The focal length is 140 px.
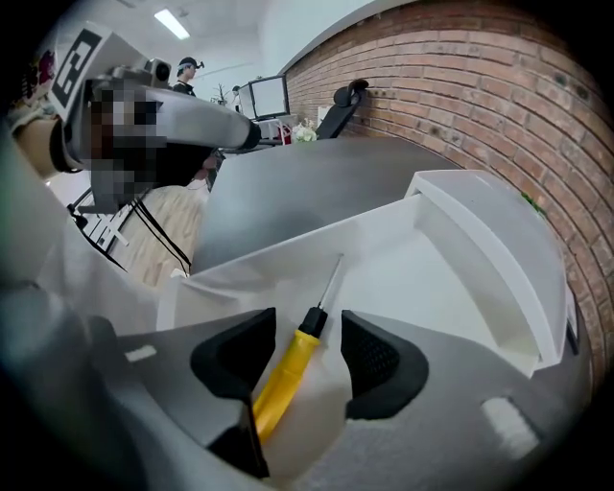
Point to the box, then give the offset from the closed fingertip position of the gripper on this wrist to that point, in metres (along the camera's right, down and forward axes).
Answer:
(288, 253), offset (-0.007, -0.043, 0.003)

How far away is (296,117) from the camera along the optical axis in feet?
5.89

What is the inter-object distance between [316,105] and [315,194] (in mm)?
1626

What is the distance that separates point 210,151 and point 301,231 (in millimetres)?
134

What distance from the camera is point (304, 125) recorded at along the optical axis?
79.6cm

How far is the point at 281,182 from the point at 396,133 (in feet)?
2.37

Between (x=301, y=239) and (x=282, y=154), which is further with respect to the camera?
(x=282, y=154)

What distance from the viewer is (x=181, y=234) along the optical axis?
131.8 cm

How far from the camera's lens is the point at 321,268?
13.1 cm

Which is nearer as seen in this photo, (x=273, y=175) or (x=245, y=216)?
(x=245, y=216)

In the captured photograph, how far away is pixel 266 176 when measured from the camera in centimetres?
30.0

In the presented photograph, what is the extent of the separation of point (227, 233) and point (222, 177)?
0.756 feet

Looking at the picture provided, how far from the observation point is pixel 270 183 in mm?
278

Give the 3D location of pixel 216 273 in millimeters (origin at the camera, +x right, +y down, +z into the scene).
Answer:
(-67, 25, 97)

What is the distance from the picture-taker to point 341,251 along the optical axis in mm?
124

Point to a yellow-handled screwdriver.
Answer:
[288,369]

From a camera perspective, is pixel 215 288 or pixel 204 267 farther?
pixel 204 267

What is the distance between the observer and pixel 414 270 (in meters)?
0.12

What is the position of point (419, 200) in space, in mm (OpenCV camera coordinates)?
(102, -36, 109)
